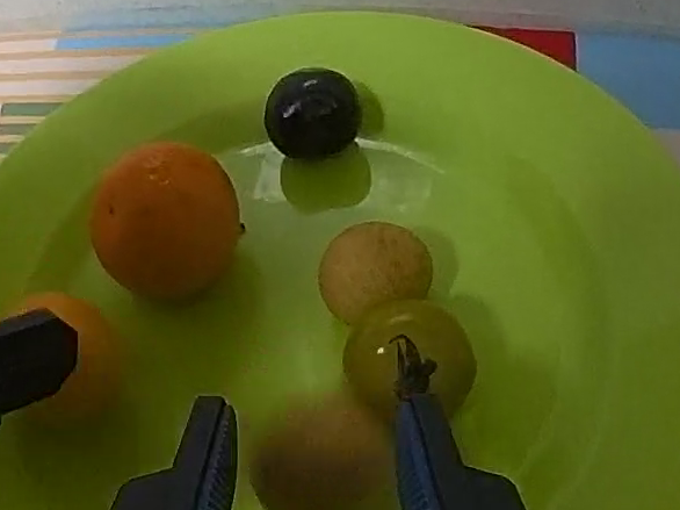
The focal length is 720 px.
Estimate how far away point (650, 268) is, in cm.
16.4
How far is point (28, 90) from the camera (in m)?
0.26
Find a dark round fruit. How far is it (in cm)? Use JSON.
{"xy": [315, 114], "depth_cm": 20.3}
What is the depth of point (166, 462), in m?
0.17
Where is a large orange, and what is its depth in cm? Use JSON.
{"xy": [166, 208], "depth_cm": 17.2}
